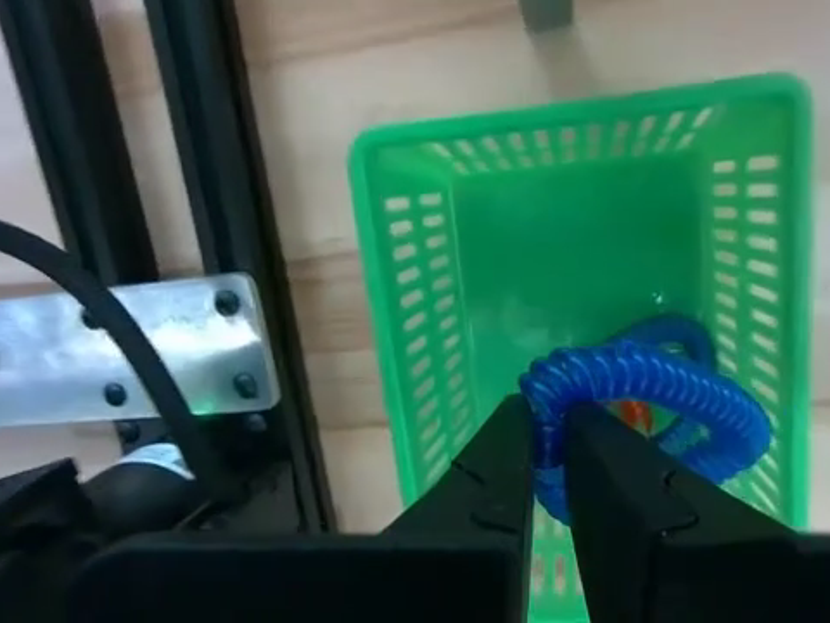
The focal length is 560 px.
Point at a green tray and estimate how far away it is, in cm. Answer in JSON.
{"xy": [564, 218], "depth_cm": 19.2}
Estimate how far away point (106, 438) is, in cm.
23.8
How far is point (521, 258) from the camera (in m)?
0.197
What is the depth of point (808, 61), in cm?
16.9
